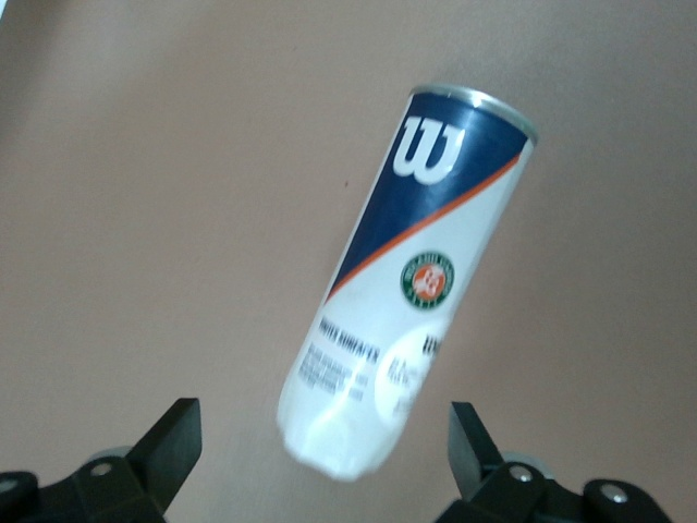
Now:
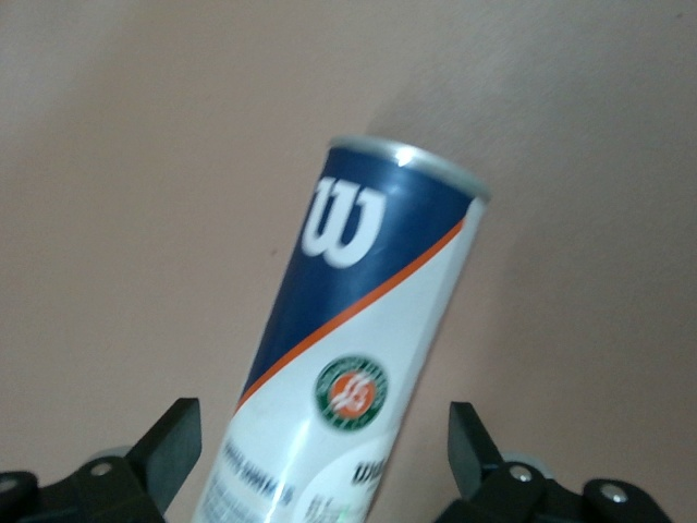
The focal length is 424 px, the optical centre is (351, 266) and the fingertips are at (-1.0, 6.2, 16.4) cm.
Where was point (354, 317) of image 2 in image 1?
[434, 223]
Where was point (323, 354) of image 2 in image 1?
[409, 250]
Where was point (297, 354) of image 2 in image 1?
[387, 250]
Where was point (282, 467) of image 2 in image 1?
[371, 334]
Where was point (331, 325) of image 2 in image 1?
[416, 228]
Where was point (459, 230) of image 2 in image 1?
[515, 162]
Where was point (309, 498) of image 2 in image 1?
[391, 358]
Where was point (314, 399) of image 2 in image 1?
[400, 283]
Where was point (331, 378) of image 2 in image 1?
[414, 268]
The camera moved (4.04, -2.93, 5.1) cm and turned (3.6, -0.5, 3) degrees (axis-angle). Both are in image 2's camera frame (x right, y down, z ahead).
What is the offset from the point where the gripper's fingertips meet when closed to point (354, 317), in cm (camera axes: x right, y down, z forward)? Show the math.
Same point in image 1: (434, 223)
Lens distortion: small
Without the rotation = (434, 223) rotated by (-3.6, 0.5, -3) degrees = (436, 245)
Shift in x = 436 - 354 = 82 px
Pixels from centre = 436 - 351 = 85 px
Depth = (focal length * move right - pixels from centre * move ahead) / shift = (424 * 4.04 - 85 * 5.1) / 82 = (1712.96 - 433.5) / 82 = 1279.46 / 82 = 15.6 cm
Right of the camera = (x - centre x) * depth / focal length = (354 - 351) * 15.6 / 424 = 0.1 cm
Down from the camera = (y - centre y) * depth / focal length = (317 - 266) * 15.6 / 424 = 1.9 cm
From the fingertips = (right, down, depth) - fingertips = (0.1, 1.9, 15.6) - (-1.0, 6.2, 16.4) = (1.1, -4.3, -0.8) cm
If I closed now, would that point be between the fingertips? no
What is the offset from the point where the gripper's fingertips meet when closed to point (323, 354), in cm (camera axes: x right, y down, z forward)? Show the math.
Same point in image 1: (409, 250)
Lens distortion: small
Without the rotation = (409, 250) rotated by (-3.6, 0.5, -3) degrees = (413, 274)
Shift in x = 413 - 323 = 90 px
Pixels from centre = 413 - 351 = 62 px
Depth = (focal length * move right - pixels from centre * move ahead) / shift = (424 * 4.04 - 62 * 5.1) / 90 = (1712.96 - 316.2) / 90 = 1396.76 / 90 = 15.5 cm
Right of the camera = (x - centre x) * depth / focal length = (323 - 351) * 15.5 / 424 = -1.0 cm
Down from the camera = (y - centre y) * depth / focal length = (354 - 266) * 15.5 / 424 = 3.2 cm
From the fingertips = (right, down, depth) - fingertips = (-1.0, 3.2, 15.5) - (-1.0, 6.2, 16.4) = (0.0, -3.0, -0.9) cm
If I closed now, would that point be between the fingertips? no
